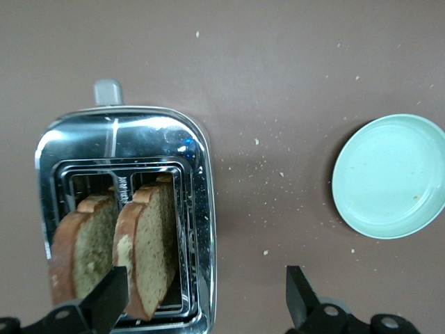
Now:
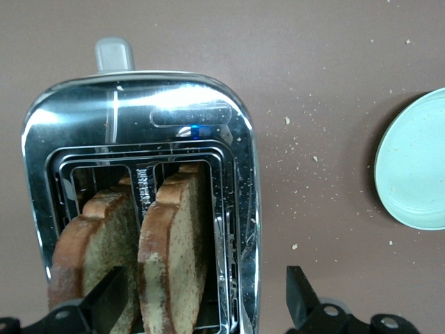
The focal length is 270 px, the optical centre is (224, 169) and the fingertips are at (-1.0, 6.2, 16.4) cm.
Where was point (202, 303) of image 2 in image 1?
[171, 288]
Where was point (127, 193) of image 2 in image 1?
[113, 196]
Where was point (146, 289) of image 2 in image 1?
[118, 261]
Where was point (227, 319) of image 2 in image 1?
[187, 299]
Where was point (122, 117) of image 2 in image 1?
[109, 139]
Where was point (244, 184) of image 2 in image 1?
[198, 189]
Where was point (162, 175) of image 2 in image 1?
[140, 182]
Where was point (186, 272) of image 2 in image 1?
[153, 256]
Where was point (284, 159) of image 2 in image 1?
[254, 175]
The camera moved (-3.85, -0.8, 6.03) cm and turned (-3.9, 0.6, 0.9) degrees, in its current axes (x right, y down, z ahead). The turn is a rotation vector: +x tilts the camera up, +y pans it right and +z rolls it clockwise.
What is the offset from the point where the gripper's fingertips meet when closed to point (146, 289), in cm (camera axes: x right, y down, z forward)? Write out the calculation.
Same point in image 1: (118, 261)
Lens distortion: small
With the camera's turn undone = (118, 261) rotated by (3.9, -0.6, -0.9) degrees = (118, 243)
Disparity in y = 243 - 289 = -46 px
Pixels from centre = 243 - 169 = 74 px
Depth = (focal length * move down - pixels from centre * move ahead) / disparity = (270 * (-0.8) - 74 * 6.03) / (-46) = (-216 - 446.22) / (-46) = -662.22 / (-46) = 14.4 cm
Right of the camera = (x - centre x) * depth / focal length = (146 - 224) * 14.4 / 270 = -4.2 cm
Down from the camera = (y - centre y) * depth / focal length = (289 - 169) * 14.4 / 270 = 6.4 cm
Offset = (right, down, depth) - fingertips = (-4.2, 6.4, 14.4) - (-1.0, 6.2, 16.4) = (-3.2, 0.2, -2.0) cm
Is that point where the fingertips would close? maybe
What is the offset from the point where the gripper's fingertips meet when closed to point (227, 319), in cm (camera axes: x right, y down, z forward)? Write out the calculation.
Same point in image 1: (187, 299)
Lens distortion: small
With the camera's turn undone = (187, 299) rotated by (3.9, -0.6, -0.9) degrees = (187, 278)
Disparity in y = 278 - 319 = -41 px
Pixels from centre = 278 - 169 = 109 px
Depth = (focal length * move down - pixels from centre * move ahead) / disparity = (270 * (-0.8) - 109 * 6.03) / (-41) = (-216 - 657.27) / (-41) = -873.27 / (-41) = 21.3 cm
Right of the camera = (x - centre x) * depth / focal length = (227 - 224) * 21.3 / 270 = 0.2 cm
Down from the camera = (y - centre y) * depth / focal length = (319 - 169) * 21.3 / 270 = 11.8 cm
Offset = (right, down, depth) - fingertips = (0.2, 11.8, 21.3) - (-1.0, 6.2, 16.4) = (1.2, 5.6, 4.9) cm
Is that point where the fingertips would close? no
